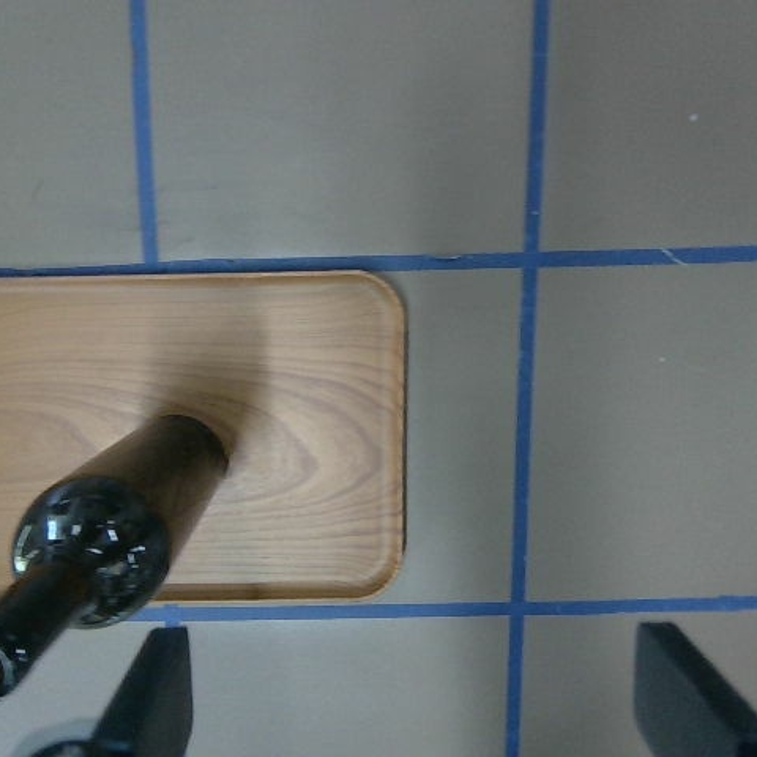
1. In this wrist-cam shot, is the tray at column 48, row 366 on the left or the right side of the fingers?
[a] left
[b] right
[a]
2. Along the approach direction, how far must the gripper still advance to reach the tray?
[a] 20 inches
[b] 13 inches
[b]
